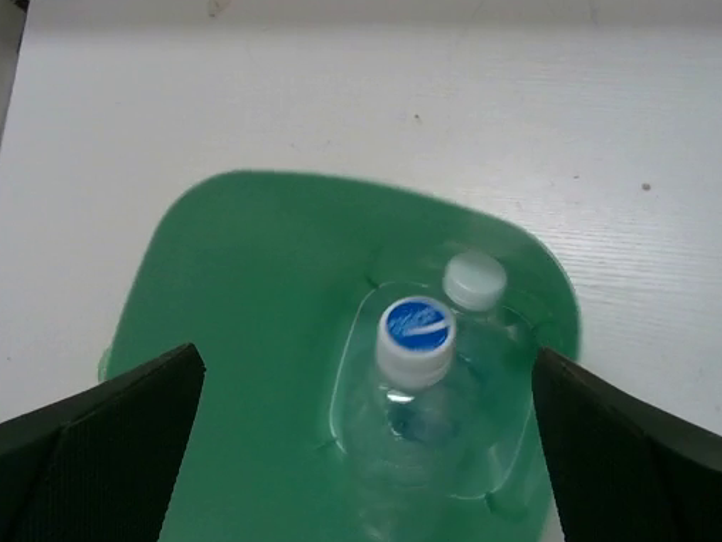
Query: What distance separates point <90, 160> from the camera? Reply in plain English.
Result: The camera is separated from point <90, 160> by 0.633 m.
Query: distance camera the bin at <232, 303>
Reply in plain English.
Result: In this image, the depth of the bin at <232, 303> is roughly 0.331 m.
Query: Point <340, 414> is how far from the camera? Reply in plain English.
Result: Seen from the camera, point <340, 414> lies at a depth of 0.466 m.
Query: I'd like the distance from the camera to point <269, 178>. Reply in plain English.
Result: Relative to the camera, point <269, 178> sits at a depth of 0.262 m.
